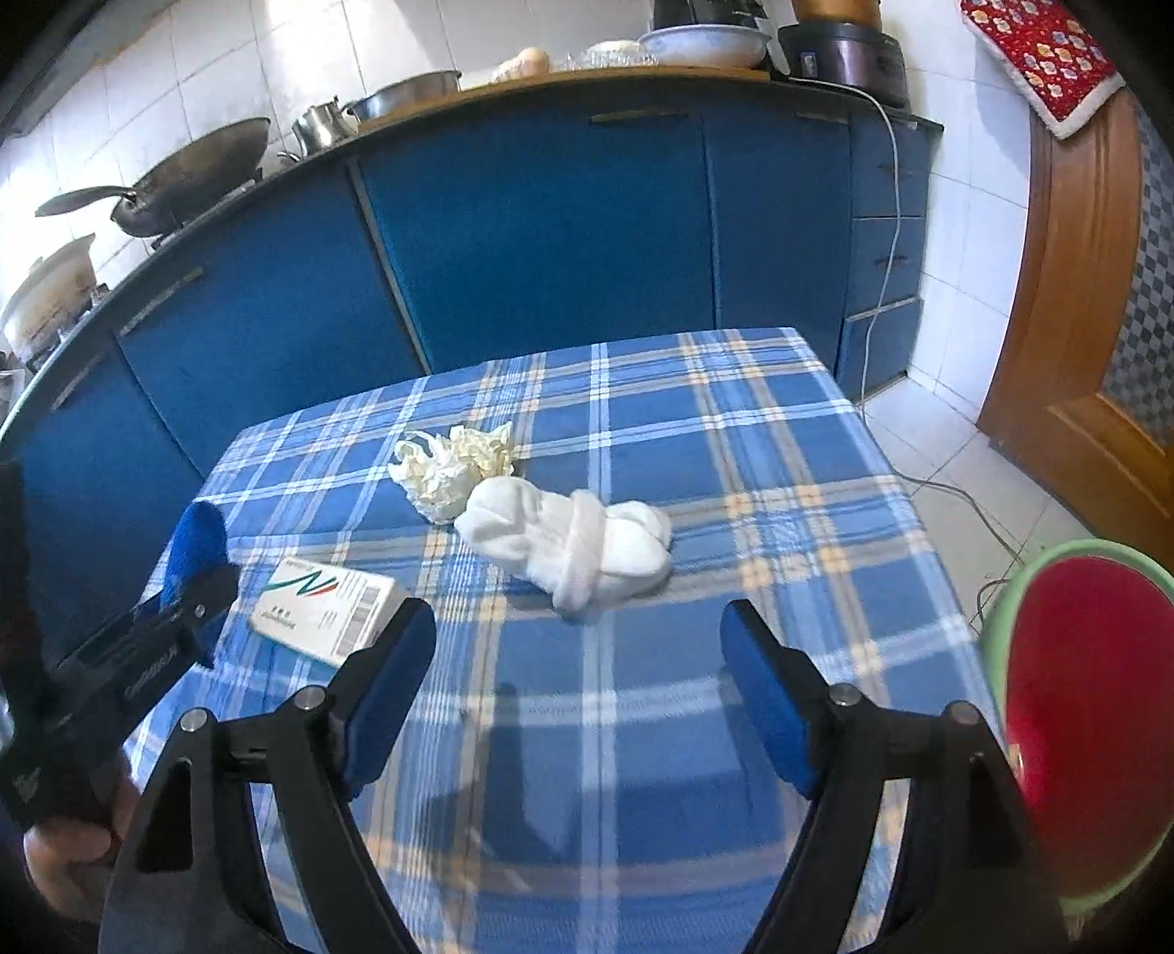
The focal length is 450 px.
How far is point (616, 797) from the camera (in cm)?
12.8
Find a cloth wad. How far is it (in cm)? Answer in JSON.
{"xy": [593, 555], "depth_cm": 16.8}
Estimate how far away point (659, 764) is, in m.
0.134
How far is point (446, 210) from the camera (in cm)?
44.3
